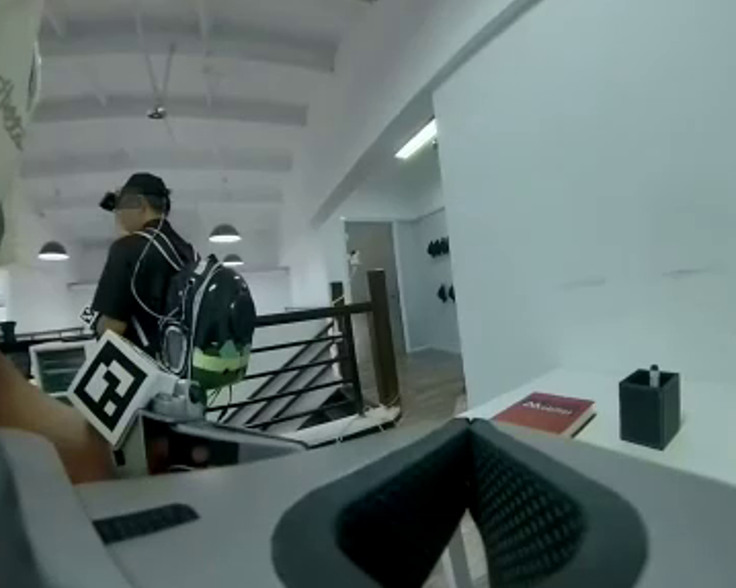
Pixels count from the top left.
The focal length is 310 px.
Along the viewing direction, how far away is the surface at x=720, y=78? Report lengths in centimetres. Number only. 31
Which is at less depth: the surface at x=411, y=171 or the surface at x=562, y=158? surface at x=562, y=158
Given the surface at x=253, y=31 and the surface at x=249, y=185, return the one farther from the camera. surface at x=249, y=185
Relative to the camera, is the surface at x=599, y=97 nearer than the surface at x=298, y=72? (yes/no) Yes
